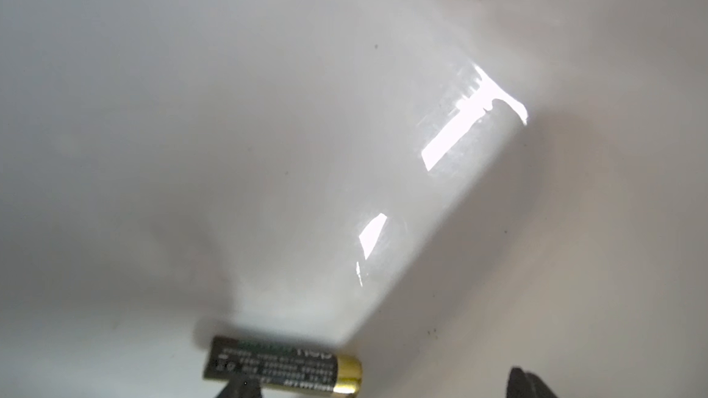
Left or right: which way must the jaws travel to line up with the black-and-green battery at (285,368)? left
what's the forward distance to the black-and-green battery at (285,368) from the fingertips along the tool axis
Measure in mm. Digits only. 21
